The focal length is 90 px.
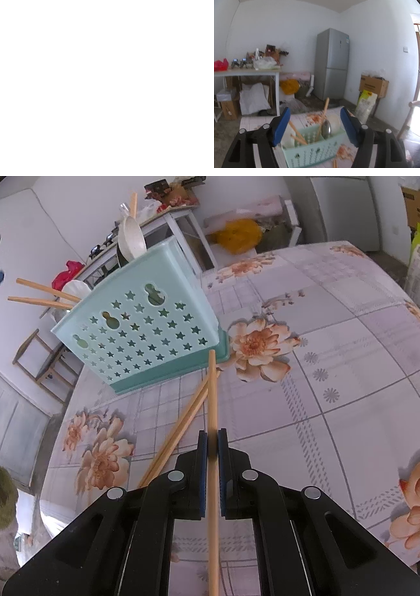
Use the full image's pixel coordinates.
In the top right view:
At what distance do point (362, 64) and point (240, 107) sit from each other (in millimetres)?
2380

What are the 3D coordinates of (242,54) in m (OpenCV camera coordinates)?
(-1.737, -0.706, 1.470)

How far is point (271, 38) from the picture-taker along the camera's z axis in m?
1.701

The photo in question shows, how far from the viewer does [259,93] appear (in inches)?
48.29

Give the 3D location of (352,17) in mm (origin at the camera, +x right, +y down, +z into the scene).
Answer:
(948, -1774, 1773)

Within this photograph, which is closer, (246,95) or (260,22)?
(246,95)

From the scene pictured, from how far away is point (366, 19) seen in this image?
1.394 m

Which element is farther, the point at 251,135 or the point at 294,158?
the point at 294,158

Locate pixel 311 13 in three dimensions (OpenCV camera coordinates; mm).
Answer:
(-146, -1965, 1915)

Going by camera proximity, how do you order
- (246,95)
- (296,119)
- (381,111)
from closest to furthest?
1. (296,119)
2. (246,95)
3. (381,111)

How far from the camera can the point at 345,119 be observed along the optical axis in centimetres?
9.5

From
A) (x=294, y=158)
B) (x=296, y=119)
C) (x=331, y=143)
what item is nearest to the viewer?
(x=294, y=158)

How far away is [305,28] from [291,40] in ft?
1.658

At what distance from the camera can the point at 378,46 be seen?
4.262 ft

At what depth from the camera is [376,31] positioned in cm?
125.0

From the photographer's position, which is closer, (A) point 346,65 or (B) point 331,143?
(B) point 331,143

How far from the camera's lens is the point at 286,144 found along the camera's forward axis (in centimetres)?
18.5

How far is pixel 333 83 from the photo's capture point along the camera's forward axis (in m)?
1.948

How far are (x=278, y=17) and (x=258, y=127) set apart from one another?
2.349m

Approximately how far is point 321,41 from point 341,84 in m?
1.111

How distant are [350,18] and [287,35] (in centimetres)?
172.5

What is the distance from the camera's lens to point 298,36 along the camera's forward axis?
1.958 meters

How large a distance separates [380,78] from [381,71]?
0.143 meters
